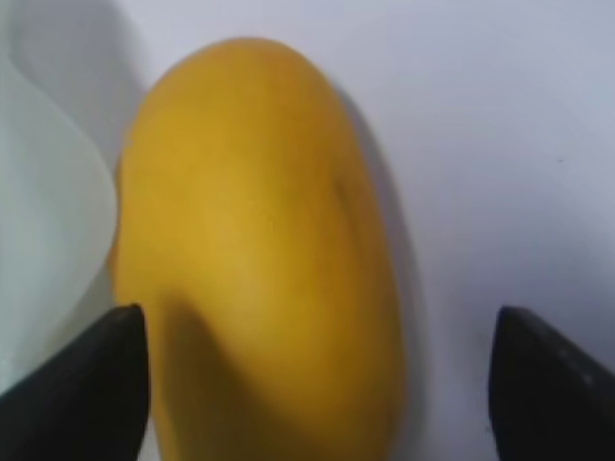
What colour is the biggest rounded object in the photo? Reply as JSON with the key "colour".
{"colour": "yellow-orange"}
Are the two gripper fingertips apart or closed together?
They are apart.
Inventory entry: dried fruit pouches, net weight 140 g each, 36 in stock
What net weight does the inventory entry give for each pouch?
Each pouch has a net weight of 140 g.
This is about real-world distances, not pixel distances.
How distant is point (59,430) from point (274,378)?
5.0 cm
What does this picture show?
A smooth, rounded yellow-orange object that looks like a mango lies on a pale surface beside something white, with two dark gripper fingertips at the bottom corners.
